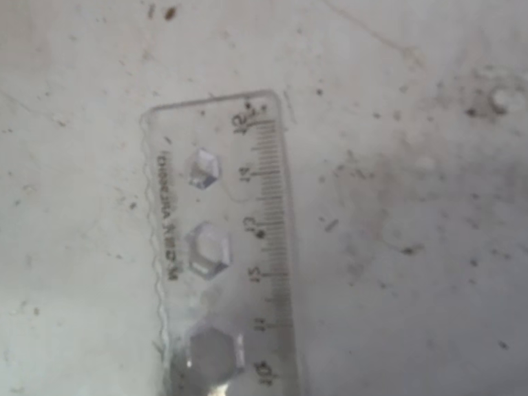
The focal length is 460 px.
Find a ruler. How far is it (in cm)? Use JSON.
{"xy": [216, 160], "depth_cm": 10.4}
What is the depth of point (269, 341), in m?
0.102
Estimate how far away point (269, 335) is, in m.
0.102
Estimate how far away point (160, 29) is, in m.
0.107
